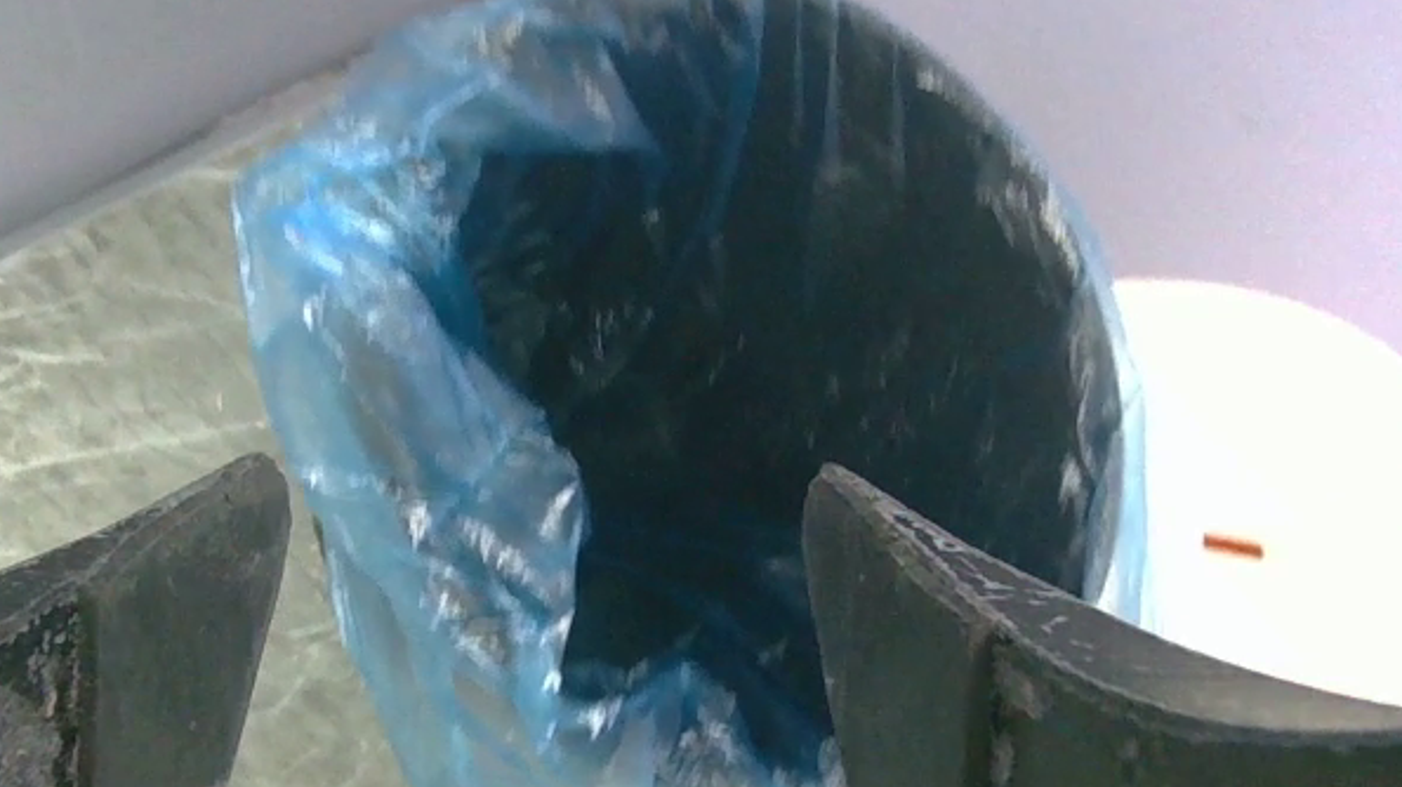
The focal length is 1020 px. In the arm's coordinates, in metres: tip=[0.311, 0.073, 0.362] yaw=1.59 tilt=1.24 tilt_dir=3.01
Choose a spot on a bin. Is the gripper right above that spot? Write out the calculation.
Bin: at (665, 255)
Spot straight below the gripper: (405, 548)
Gap right in the picture ≈ 0.124 m
Gap up in the picture ≈ 0.136 m
Picture right, in the arm's axes = (cos(yaw), sin(yaw)) = (cos(1.59), sin(1.59)) = (-0.019, 1.000)
Picture up, in the arm's axes = (-sin(yaw), cos(yaw)) = (-1.000, -0.019)
Move = gap right × picture right + gap up × picture up = 0.124 × (-0.019, 1.000) + 0.136 × (-1.000, -0.019) = (-0.138, 0.121) m
Goal = tip + move = (0.311, 0.073) + (-0.138, 0.121) = (0.173, 0.194) m
Length of the move = √((-0.138)² + 0.121²) = 0.184 m
Lined up (within 0.02 m)? 0.184 ≥ 0.02, so no
